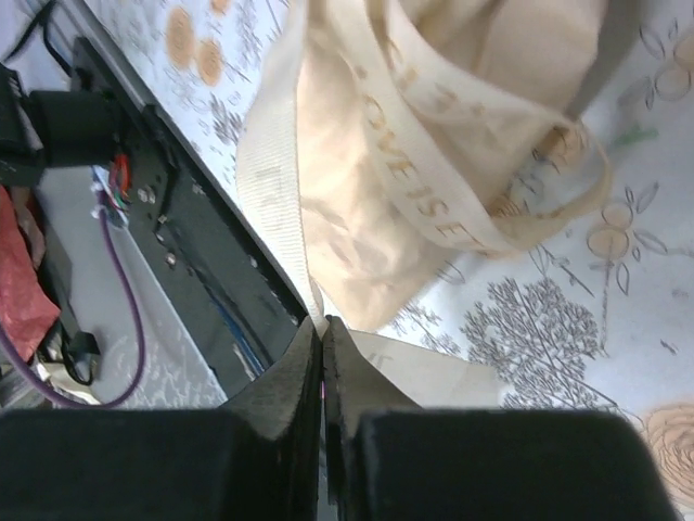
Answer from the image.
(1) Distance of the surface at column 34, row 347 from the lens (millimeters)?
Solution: 719 millimeters
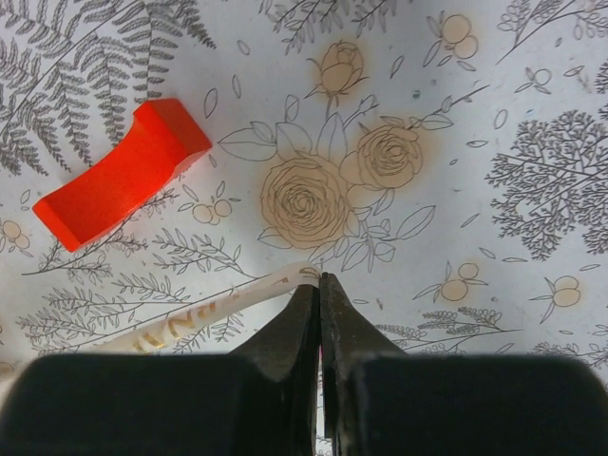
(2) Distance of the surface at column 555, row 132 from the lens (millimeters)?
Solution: 152 millimeters
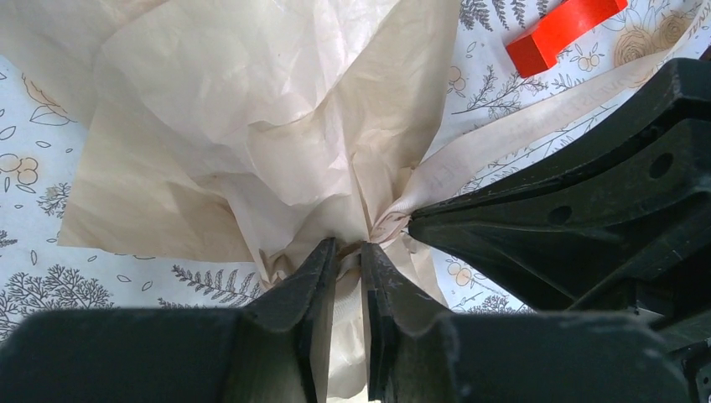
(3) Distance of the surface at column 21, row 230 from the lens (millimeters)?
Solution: 179 millimeters
